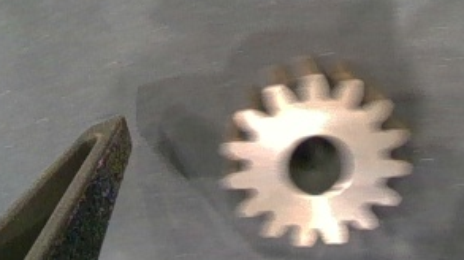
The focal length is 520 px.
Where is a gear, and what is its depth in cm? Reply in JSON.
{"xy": [315, 129], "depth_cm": 11.6}
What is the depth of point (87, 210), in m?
0.10
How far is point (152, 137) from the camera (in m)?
0.14
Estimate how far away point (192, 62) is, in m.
0.13
